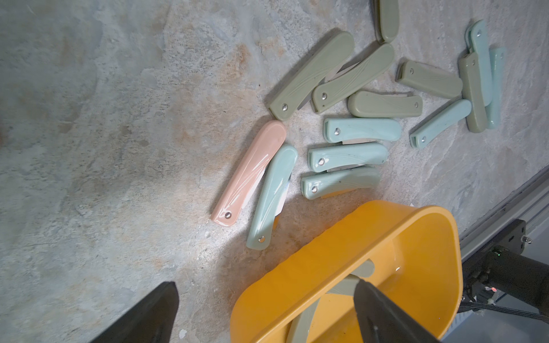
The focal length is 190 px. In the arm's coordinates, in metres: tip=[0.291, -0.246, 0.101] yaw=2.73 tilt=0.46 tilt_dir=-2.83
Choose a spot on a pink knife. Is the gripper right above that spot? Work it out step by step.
Pink knife: at (249, 172)
Spot straight below the gripper: (235, 225)
Error right in the picture ≈ 0.011 m
Error up in the picture ≈ 0.044 m
Picture right, in the arm's axes = (cos(yaw), sin(yaw)) = (cos(2.73), sin(2.73)) = (-0.916, 0.400)
Picture up, in the arm's axes = (-sin(yaw), cos(yaw)) = (-0.400, -0.916)
Move = error right * picture right + error up * picture up = 0.011 * (-0.916, 0.400) + 0.044 * (-0.400, -0.916) = (-0.028, -0.036) m
New position = tip + move = (0.291, -0.246) + (-0.028, -0.036) = (0.263, -0.282) m
Distance to move = sqrt((-0.028)^2 + (-0.036)^2) = 0.046 m
Lined up (within 0.02 m)? 0.046 >= 0.02, so no
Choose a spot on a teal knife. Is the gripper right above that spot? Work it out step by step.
Teal knife: at (272, 196)
Spot straight below the gripper: (235, 225)
Error right in the picture ≈ 0.033 m
Error up in the picture ≈ 0.022 m
Picture right, in the arm's axes = (cos(yaw), sin(yaw)) = (cos(2.73), sin(2.73)) = (-0.916, 0.400)
Picture up, in the arm's axes = (-sin(yaw), cos(yaw)) = (-0.400, -0.916)
Move = error right * picture right + error up * picture up = 0.033 * (-0.916, 0.400) + 0.022 * (-0.400, -0.916) = (-0.039, -0.007) m
New position = tip + move = (0.291, -0.246) + (-0.039, -0.007) = (0.252, -0.253) m
Distance to move = sqrt((-0.039)^2 + (-0.007)^2) = 0.040 m
Lined up (within 0.02 m)? 0.040 >= 0.02, so no
